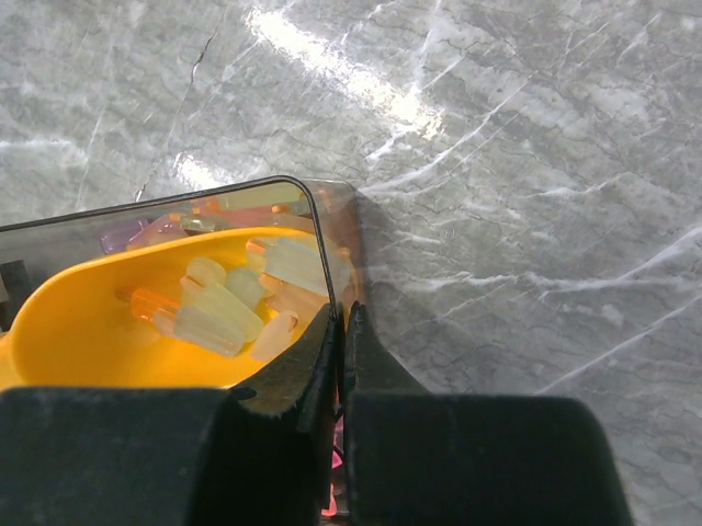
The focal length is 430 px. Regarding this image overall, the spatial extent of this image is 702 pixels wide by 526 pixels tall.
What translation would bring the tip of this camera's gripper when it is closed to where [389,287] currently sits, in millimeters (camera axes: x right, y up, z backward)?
(18, 7, -31)

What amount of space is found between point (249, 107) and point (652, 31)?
0.495ft

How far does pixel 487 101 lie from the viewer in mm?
159

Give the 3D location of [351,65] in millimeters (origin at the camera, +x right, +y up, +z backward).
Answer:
(-3, 77, -170)

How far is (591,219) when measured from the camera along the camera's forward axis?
0.156 m

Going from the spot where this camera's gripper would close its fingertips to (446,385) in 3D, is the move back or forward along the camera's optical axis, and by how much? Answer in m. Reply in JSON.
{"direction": "forward", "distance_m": 0.032}

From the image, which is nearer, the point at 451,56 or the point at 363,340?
the point at 363,340

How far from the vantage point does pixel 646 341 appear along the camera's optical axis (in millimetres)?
157

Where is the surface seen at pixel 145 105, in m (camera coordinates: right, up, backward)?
(-0.099, 0.072, -0.198)

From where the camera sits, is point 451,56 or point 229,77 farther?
point 229,77

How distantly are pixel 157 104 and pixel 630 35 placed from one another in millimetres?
191

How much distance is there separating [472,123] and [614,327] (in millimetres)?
93

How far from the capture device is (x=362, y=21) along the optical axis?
0.545 feet

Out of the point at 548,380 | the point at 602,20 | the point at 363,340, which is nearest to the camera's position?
the point at 363,340

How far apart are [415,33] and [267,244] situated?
97 millimetres

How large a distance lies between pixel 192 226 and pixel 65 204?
0.333ft

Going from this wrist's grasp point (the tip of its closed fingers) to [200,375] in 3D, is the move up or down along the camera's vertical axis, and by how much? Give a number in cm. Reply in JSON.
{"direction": "down", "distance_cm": 2.8}

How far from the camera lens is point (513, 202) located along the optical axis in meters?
0.162

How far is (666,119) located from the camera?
0.145m

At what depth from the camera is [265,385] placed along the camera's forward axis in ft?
0.259

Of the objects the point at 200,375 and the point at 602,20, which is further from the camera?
the point at 200,375

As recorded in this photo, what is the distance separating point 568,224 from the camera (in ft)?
0.519

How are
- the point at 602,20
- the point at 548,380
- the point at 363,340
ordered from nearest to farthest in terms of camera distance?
the point at 363,340 → the point at 602,20 → the point at 548,380

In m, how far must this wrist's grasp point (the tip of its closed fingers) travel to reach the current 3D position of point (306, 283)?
0.020

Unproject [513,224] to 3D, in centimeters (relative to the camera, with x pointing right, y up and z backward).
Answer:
(5.9, 1.4, -16.3)

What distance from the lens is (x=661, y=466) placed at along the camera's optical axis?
16.3 cm

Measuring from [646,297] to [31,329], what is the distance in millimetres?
224
